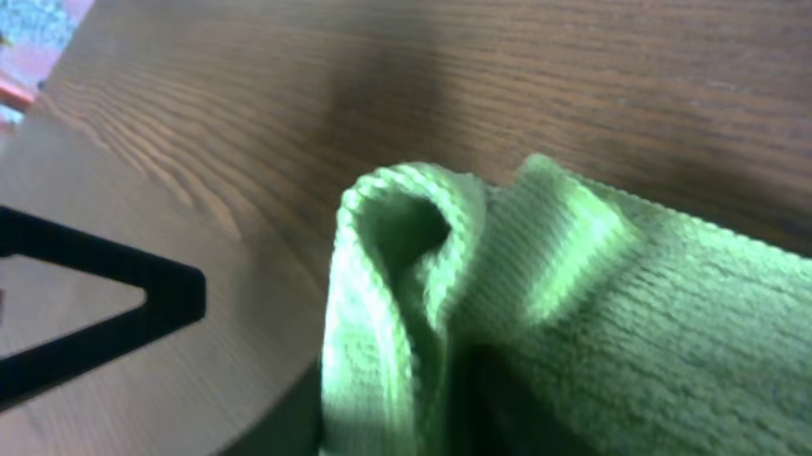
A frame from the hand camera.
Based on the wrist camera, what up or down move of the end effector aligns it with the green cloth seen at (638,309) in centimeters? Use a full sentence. In gripper coordinates, the vertical delta from the gripper's pointing axis to the green cloth is 1.4 centimeters up.
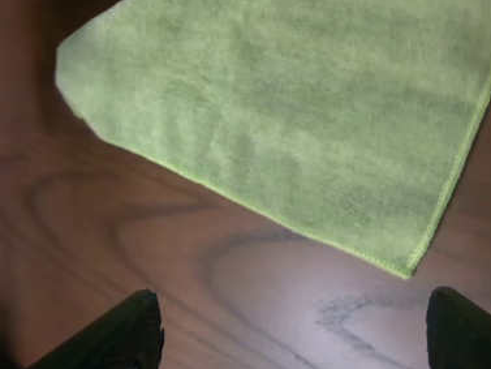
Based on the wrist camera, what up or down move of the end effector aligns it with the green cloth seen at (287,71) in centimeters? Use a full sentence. In gripper coordinates, the vertical delta from the gripper's pointing axis to the green cloth is 1.8 centimeters up.
